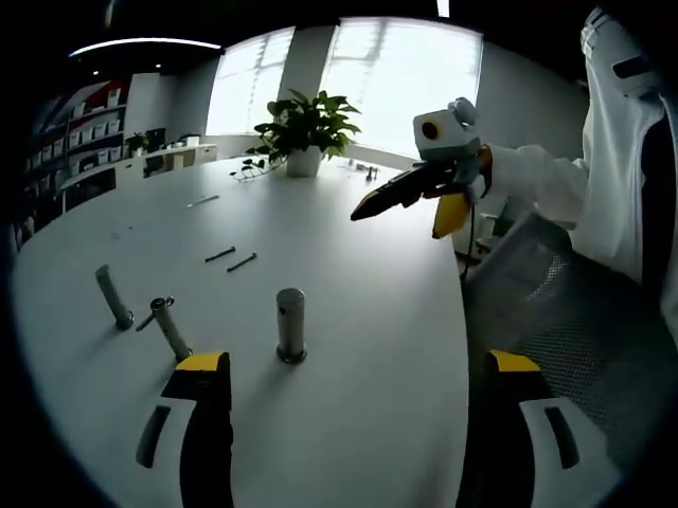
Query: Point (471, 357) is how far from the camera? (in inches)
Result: 8.8in
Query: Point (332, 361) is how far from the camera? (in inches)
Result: 7.0in
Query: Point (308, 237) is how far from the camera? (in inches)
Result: 14.6in
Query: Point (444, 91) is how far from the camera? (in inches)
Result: 68.1in
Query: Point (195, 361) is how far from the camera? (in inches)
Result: 3.0in
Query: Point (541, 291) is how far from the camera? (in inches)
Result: 7.7in
